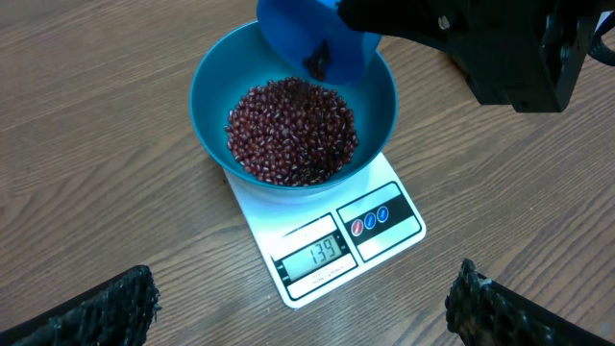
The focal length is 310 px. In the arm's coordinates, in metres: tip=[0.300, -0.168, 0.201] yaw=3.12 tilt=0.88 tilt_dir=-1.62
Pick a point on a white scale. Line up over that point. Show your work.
White scale: at (330, 231)
Going straight down, the gripper lands at: (297, 304)
Error right in the image ≈ 0.029 m
Error up in the image ≈ 0.064 m
Image right, in the arm's axes = (cos(yaw), sin(yaw)) = (cos(3.12), sin(3.12)) = (-1.000, 0.022)
Image up, in the arm's axes = (-sin(yaw), cos(yaw)) = (-0.022, -1.000)
Move = error right · image right + error up · image up = 0.029 · (-1.000, 0.022) + 0.064 · (-0.022, -1.000) = (-0.030, -0.063) m
Target = tip + move = (0.300, -0.168) + (-0.030, -0.063) = (0.270, -0.231) m
Length of the move = √((-0.030)² + (-0.063)²) = 0.070 m
Lined up before the move (within 0.02 m)? 0.070 ≥ 0.02, so no
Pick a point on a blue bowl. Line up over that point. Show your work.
Blue bowl: at (242, 62)
Going straight down, the gripper lands at: (297, 304)
Error right in the image ≈ -0.058 m
Error up in the image ≈ 0.208 m
Image right, in the arm's axes = (cos(yaw), sin(yaw)) = (cos(3.12), sin(3.12)) = (-1.000, 0.022)
Image up, in the arm's axes = (-sin(yaw), cos(yaw)) = (-0.022, -1.000)
Move = error right · image right + error up · image up = -0.058 · (-1.000, 0.022) + 0.208 · (-0.022, -1.000) = (0.053, -0.209) m
Target = tip + move = (0.300, -0.168) + (0.053, -0.209) = (0.353, -0.377) m
Length of the move = √(0.053² + (-0.209)²) = 0.216 m
Lined up before the move (within 0.02 m)? 0.216 ≥ 0.02, so no
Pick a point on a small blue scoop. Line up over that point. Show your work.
Small blue scoop: at (302, 23)
Going straight down, the gripper lands at: (297, 304)
Error right in the image ≈ -0.003 m
Error up in the image ≈ 0.173 m
Image right, in the arm's axes = (cos(yaw), sin(yaw)) = (cos(3.12), sin(3.12)) = (-1.000, 0.022)
Image up, in the arm's axes = (-sin(yaw), cos(yaw)) = (-0.022, -1.000)
Move = error right · image right + error up · image up = -0.003 · (-1.000, 0.022) + 0.173 · (-0.022, -1.000) = (-0.001, -0.173) m
Target = tip + move = (0.300, -0.168) + (-0.001, -0.173) = (0.299, -0.341) m
Length of the move = √((-0.001)² + (-0.173)²) = 0.173 m
Lined up before the move (within 0.02 m)? 0.173 ≥ 0.02, so no
